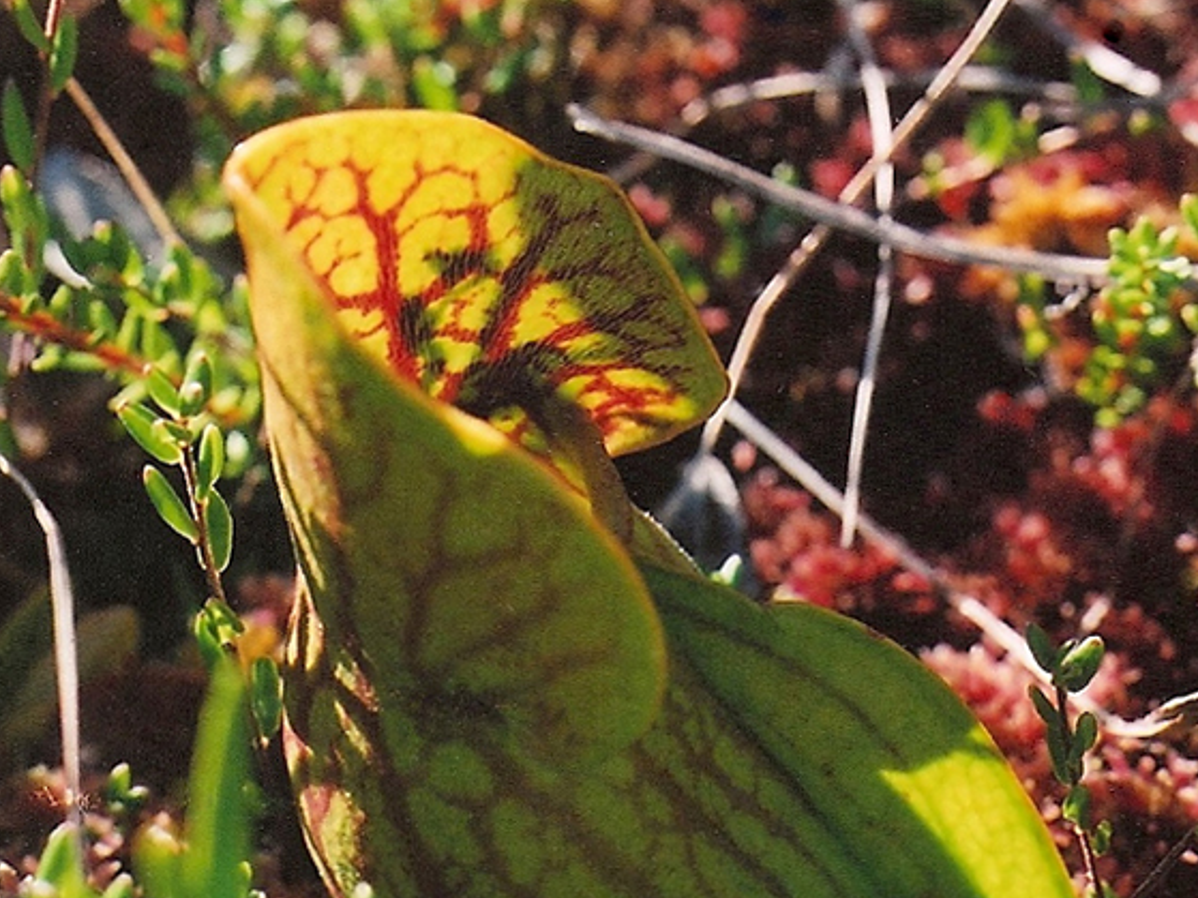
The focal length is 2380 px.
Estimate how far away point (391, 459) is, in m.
0.227
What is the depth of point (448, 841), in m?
0.246
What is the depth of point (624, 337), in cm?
26.1
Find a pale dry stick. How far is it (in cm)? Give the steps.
Pixel: (841, 213)
Endpoints: (575, 123), (1098, 281)
Size in pixels = sqrt((1098 - 575)^2 + (281 - 123)^2) = 546 px
Real size: about 7.6 cm
Depth = focal length * real size / size in pixels = 2380 * 7.6 / 546 = 33.1 cm
